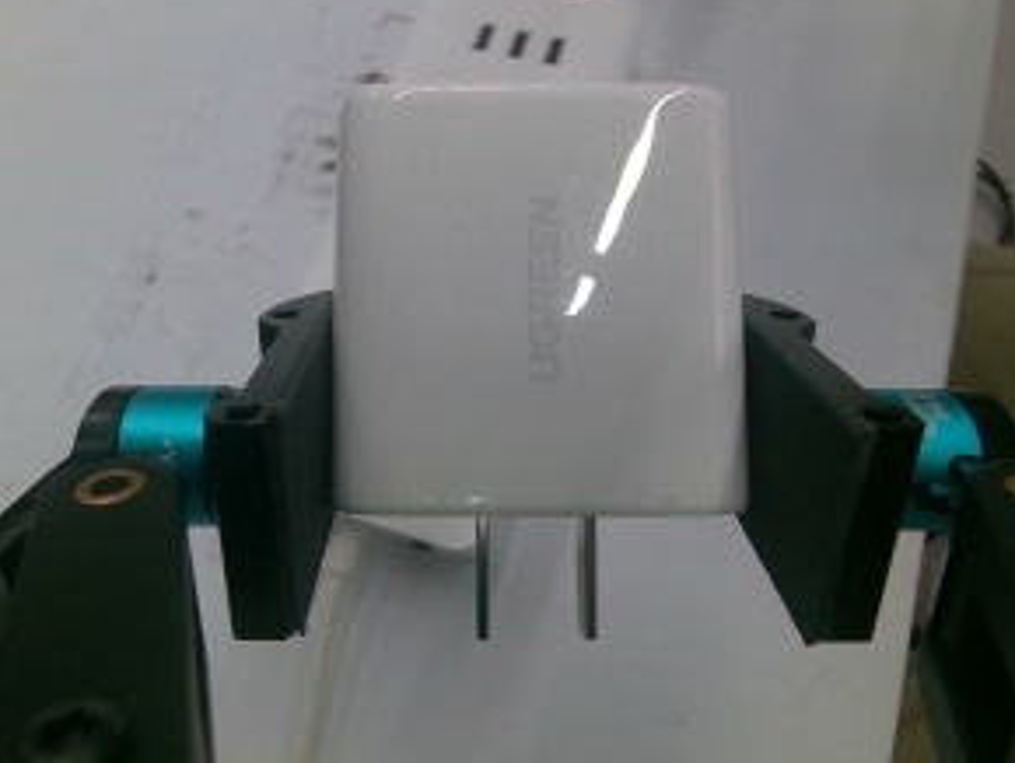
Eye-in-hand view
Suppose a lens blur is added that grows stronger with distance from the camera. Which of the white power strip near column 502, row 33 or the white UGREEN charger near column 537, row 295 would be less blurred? the white UGREEN charger
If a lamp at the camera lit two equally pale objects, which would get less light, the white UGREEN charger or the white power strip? the white power strip
